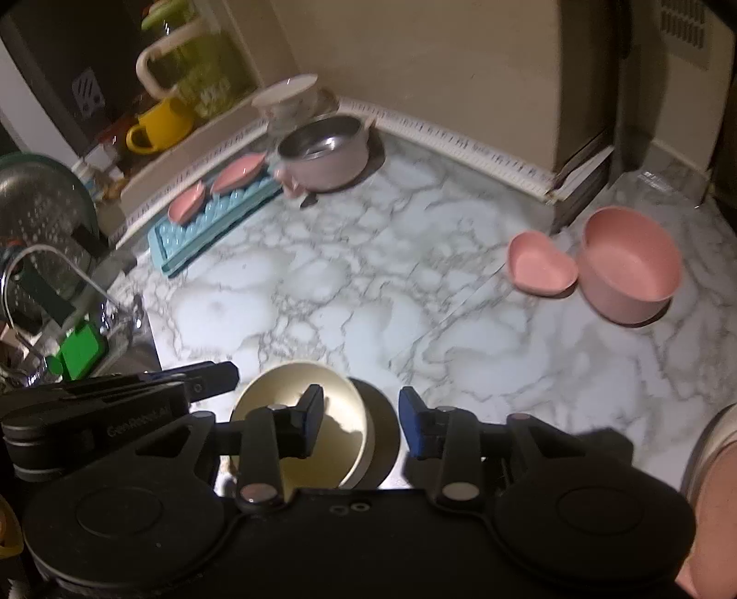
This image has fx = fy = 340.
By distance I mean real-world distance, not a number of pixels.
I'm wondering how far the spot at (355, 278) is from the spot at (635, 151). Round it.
Measured in 3D, the distance from the spot at (635, 151) to the spot at (355, 278) is 18 inches.

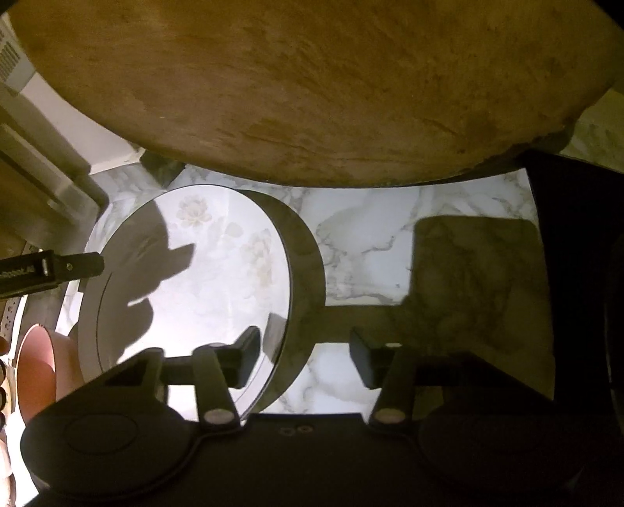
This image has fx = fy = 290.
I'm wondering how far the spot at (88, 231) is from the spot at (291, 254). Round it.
Measured in 3D, the distance from the spot at (291, 254) to the spot at (88, 231) is 11 inches.

